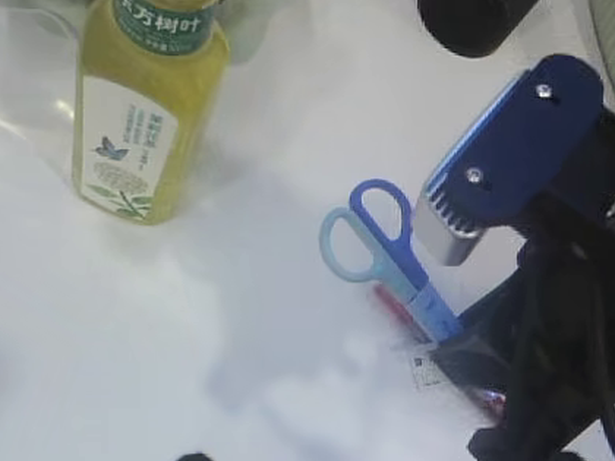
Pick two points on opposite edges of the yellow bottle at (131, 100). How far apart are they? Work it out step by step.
True size ≈ 6.0 cm
Edges: (78, 97), (211, 106)
Size in the image = √((211 - 78)² + (106 - 97)²) = 133 px
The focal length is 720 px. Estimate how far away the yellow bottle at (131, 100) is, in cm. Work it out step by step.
Distance from the camera = focal length · true size / size in the image = 720 · 6.0 / 133 = 32.5 cm
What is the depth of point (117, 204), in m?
0.411
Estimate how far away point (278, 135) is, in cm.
49.0
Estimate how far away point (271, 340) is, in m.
0.441
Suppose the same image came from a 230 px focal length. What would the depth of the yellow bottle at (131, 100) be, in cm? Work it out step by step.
Distance from the camera = focal length · true size / size in the image = 230 · 6.0 / 133 = 10.4 cm
